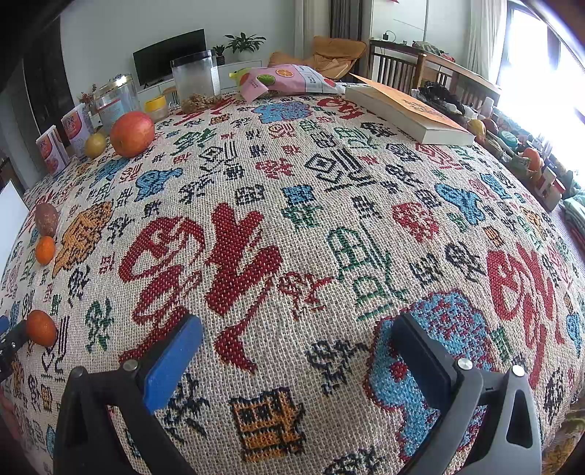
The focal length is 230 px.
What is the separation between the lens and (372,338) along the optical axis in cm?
10.7

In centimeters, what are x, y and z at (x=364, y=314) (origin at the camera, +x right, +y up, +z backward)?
(3.7, -3.4, -11.5)

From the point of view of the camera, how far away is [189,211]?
0.538ft

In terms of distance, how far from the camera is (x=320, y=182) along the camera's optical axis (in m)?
0.18

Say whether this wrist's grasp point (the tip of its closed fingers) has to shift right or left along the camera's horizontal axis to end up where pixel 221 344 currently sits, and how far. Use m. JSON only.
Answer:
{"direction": "left", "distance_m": 0.040}

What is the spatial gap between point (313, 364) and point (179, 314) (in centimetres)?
8.0

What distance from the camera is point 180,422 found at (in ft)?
0.26

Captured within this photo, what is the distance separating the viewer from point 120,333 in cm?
10.4

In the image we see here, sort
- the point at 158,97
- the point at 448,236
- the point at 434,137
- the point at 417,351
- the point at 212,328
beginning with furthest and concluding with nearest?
the point at 158,97 → the point at 434,137 → the point at 448,236 → the point at 212,328 → the point at 417,351

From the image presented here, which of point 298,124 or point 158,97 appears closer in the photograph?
point 298,124

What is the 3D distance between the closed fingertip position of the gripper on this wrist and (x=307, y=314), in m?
0.01

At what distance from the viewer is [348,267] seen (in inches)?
5.25

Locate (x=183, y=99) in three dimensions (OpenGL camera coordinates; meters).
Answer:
(-0.214, 0.290, -0.318)

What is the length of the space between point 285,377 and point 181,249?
0.353 ft

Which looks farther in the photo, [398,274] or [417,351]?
[398,274]

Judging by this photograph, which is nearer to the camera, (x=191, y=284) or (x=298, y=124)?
(x=191, y=284)

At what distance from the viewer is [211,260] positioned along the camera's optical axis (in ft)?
0.45

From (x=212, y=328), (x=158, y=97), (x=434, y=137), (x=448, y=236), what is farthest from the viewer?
(x=158, y=97)

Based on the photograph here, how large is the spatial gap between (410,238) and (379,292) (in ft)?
0.17

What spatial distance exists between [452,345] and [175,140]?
36.9cm

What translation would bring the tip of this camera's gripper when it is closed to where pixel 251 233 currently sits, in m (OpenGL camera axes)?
(-0.031, 0.048, -0.020)

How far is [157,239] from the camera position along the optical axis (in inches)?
5.91

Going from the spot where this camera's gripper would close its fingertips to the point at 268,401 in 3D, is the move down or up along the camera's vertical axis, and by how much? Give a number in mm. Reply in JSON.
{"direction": "down", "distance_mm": 35}

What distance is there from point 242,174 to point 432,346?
0.19 meters

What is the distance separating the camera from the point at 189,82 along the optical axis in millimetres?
287

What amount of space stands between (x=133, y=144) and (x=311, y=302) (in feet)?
0.98

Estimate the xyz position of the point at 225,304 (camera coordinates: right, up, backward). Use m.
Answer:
(-0.040, -0.030, -0.120)
